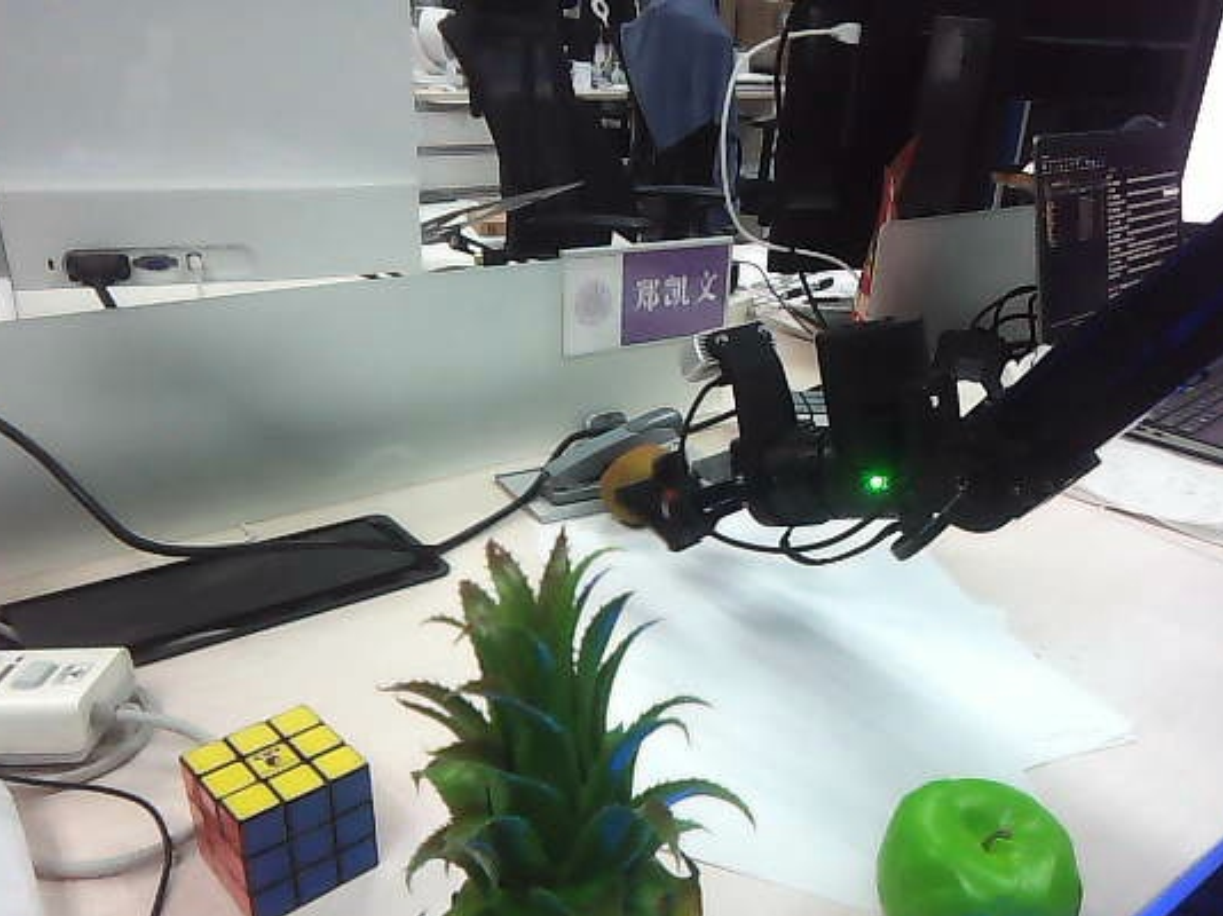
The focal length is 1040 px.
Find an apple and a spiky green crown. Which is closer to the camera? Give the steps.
Apple: at (979, 871), depth ≈ 40.3 cm
Spiky green crown: at (553, 836), depth ≈ 27.2 cm
Depths: 27.2 < 40.3
Closer: spiky green crown
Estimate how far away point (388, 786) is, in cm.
51.7
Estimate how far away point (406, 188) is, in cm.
86.8
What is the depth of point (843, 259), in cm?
128.2
